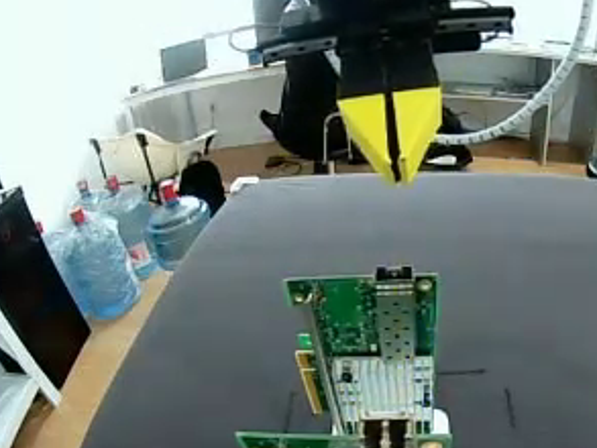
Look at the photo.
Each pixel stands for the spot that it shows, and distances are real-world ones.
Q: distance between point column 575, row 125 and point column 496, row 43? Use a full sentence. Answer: A string stretched from point column 575, row 125 to point column 496, row 43 would measure 82 centimetres.
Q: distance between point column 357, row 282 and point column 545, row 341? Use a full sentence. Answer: A string stretched from point column 357, row 282 to point column 545, row 341 would measure 23 centimetres.
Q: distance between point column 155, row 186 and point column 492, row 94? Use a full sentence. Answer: A string stretched from point column 155, row 186 to point column 492, row 94 would measure 195 centimetres.
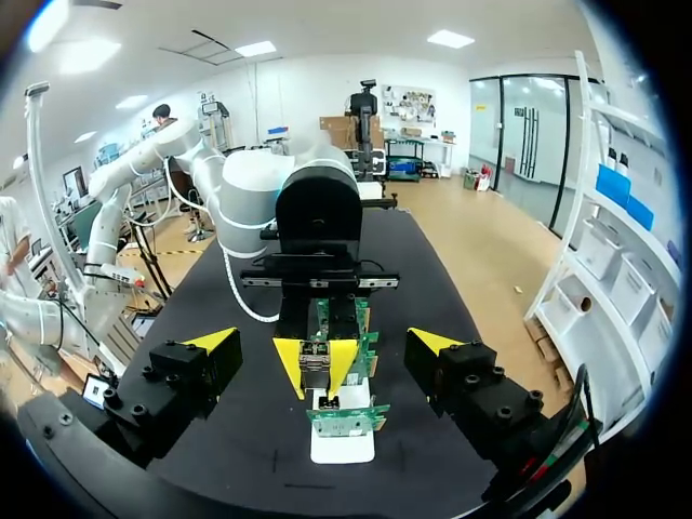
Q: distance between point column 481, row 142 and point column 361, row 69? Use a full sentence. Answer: A string stretched from point column 481, row 142 to point column 361, row 69 would measure 258 centimetres.
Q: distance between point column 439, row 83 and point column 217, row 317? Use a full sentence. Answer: A string stretched from point column 439, row 83 to point column 217, row 317 would measure 466 centimetres.
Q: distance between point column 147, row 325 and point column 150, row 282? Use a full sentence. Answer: A string stretched from point column 147, row 325 to point column 150, row 282 would measure 127 centimetres.
